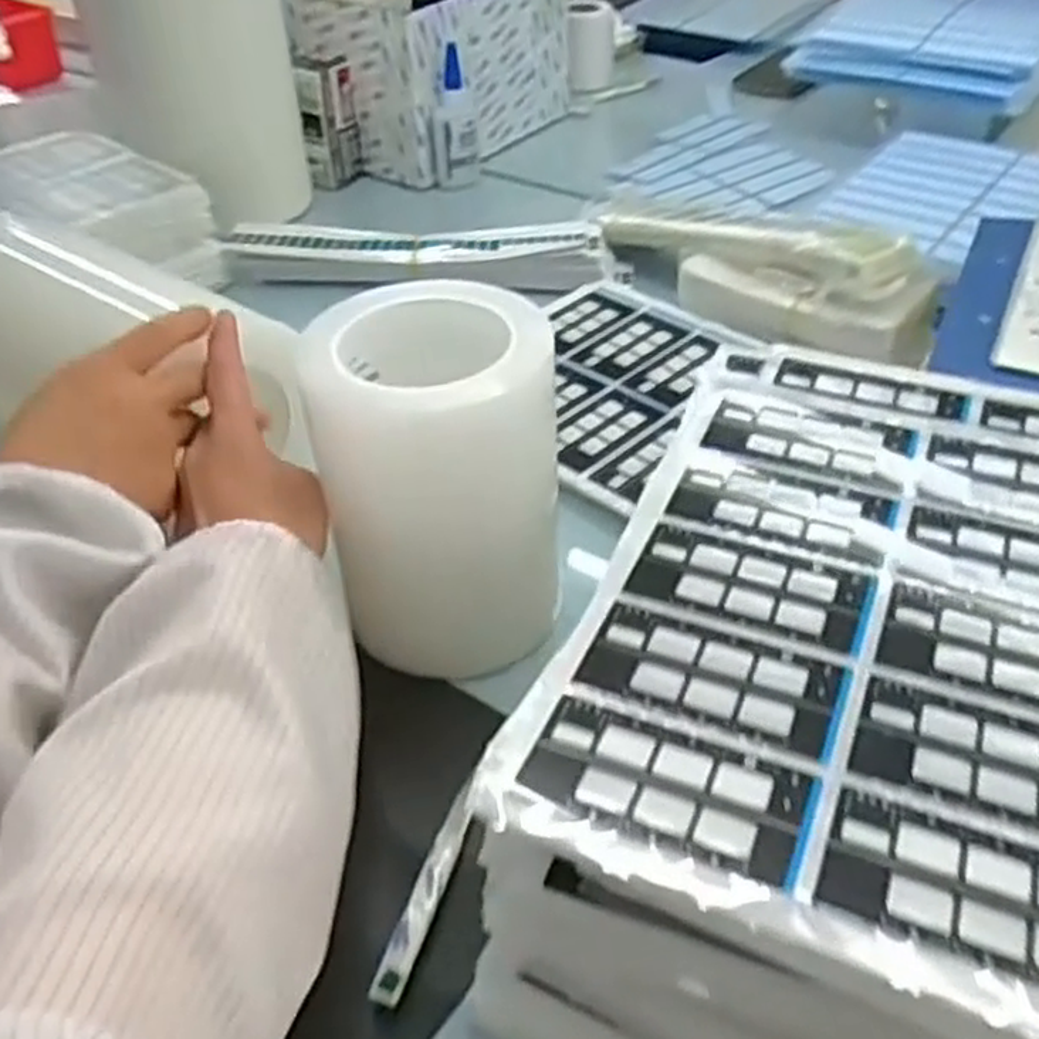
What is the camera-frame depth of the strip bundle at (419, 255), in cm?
84.0
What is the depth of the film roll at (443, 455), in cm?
49.5
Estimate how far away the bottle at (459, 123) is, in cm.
97.1
